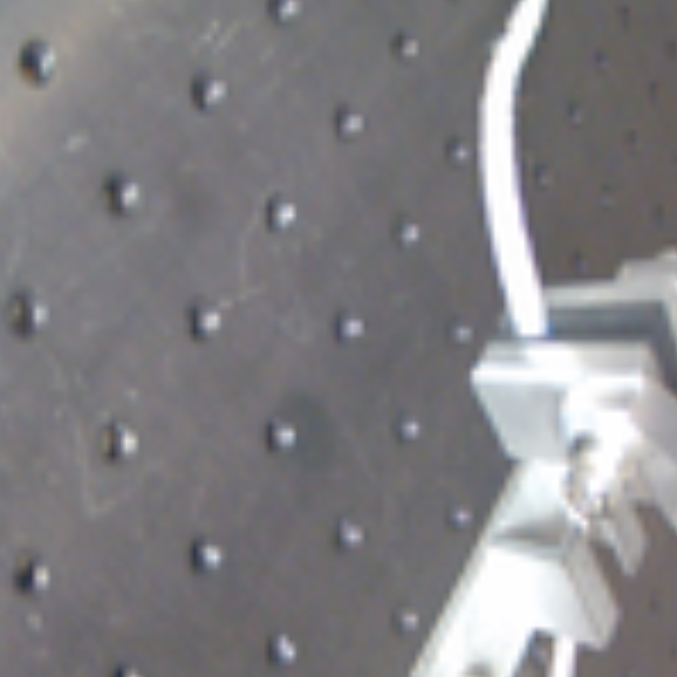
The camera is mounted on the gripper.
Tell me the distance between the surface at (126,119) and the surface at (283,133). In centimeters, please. 3.6
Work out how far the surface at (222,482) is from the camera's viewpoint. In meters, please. 0.142
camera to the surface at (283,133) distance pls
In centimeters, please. 15.3
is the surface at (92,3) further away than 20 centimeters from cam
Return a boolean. False
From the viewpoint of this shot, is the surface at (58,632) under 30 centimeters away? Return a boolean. True
